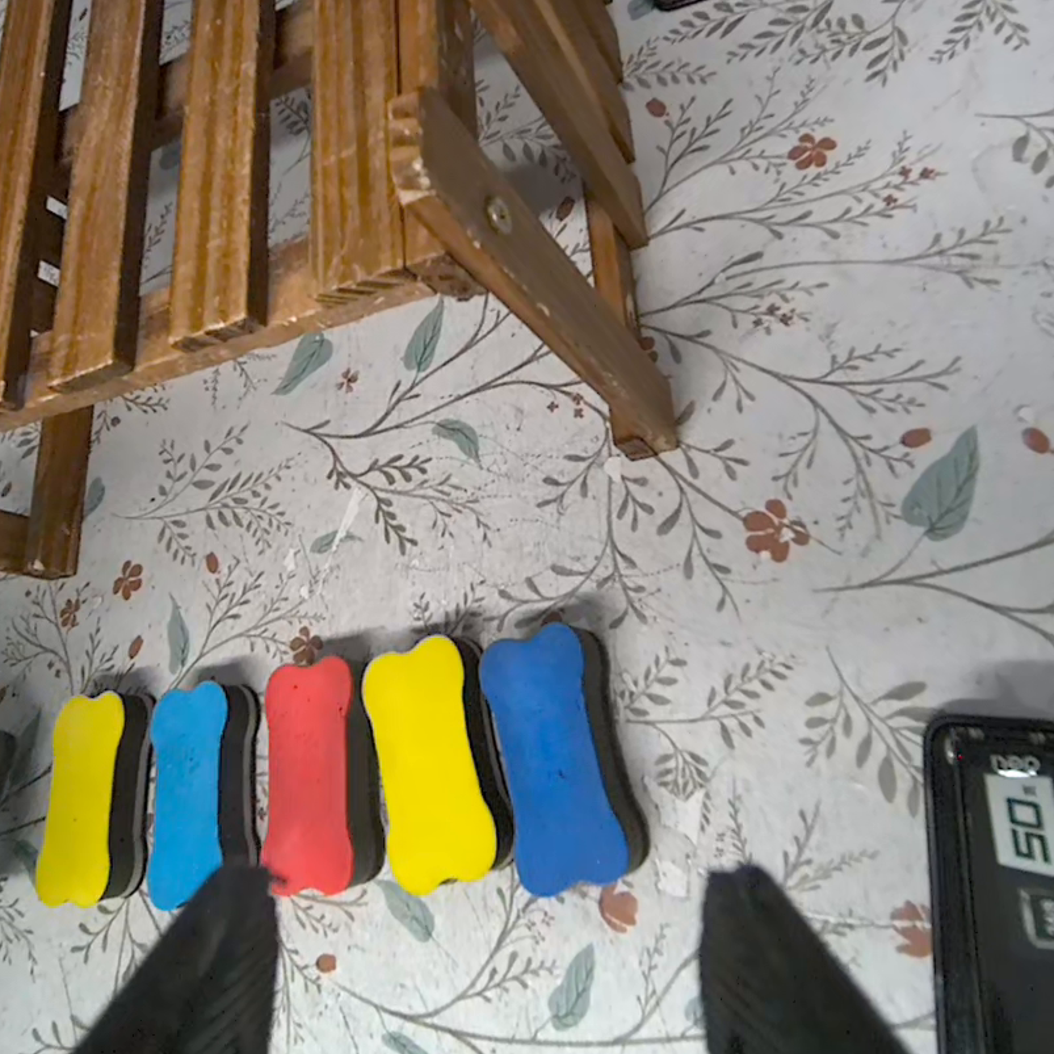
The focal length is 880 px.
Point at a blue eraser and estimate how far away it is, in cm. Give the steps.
Pixel: (582, 835)
Opposite edges: (505, 770), (617, 745)
Apparent size = sqrt((617 - 505)**2 + (770 - 745)**2) = 115 px
Real size ~ 3.5 cm
Distance = focal length * real size / apparent size = 880 * 3.5 / 115 = 26.8 cm
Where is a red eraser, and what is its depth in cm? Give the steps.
Pixel: (328, 835)
Opposite edges: (269, 778), (375, 773)
Apparent size = sqrt((375 - 269)**2 + (778 - 773)**2) = 106 px
Real size ~ 3.8 cm
Distance = focal length * real size / apparent size = 880 * 3.8 / 106 = 31.5 cm
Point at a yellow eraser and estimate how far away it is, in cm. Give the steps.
Pixel: (450, 835)
Opposite edges: (380, 776), (494, 750)
Apparent size = sqrt((494 - 380)**2 + (776 - 750)**2) = 117 px
Real size ~ 4.0 cm
Distance = focal length * real size / apparent size = 880 * 4.0 / 117 = 30.1 cm
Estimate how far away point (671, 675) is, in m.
0.282
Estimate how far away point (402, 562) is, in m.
0.340
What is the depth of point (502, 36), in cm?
23.6
